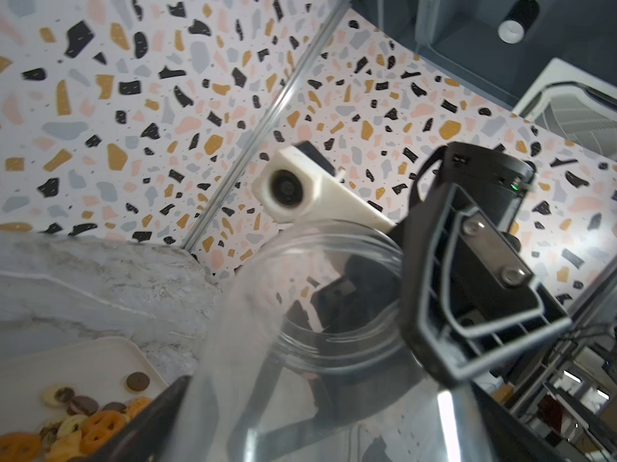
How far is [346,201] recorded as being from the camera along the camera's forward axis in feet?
0.48

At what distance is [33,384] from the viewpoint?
31.9 cm

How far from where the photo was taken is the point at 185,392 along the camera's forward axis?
81 mm

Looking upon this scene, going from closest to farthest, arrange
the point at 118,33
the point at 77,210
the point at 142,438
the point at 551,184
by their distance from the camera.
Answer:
the point at 142,438, the point at 118,33, the point at 77,210, the point at 551,184

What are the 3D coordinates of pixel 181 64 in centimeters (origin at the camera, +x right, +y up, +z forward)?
(-27.6, 34.1, 59.8)

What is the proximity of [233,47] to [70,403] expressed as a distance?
0.72m

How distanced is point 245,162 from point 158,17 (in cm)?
41.3

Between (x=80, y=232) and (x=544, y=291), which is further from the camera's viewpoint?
(x=80, y=232)

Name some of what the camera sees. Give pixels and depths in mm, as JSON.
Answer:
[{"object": "cream tray", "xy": [78, 360], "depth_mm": 372}, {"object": "cookies", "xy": [91, 424], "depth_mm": 295}]

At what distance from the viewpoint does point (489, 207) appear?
0.17 m

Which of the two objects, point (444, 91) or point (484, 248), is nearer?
point (484, 248)

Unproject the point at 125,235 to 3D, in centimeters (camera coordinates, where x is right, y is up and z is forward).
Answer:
(-48.6, -1.1, 72.6)

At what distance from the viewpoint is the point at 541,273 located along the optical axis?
0.64m

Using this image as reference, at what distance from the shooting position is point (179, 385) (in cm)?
8.2

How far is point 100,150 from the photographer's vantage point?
1.873ft

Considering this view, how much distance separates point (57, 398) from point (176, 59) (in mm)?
591

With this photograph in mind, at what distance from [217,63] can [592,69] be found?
2.45 meters

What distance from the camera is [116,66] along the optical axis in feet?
1.69
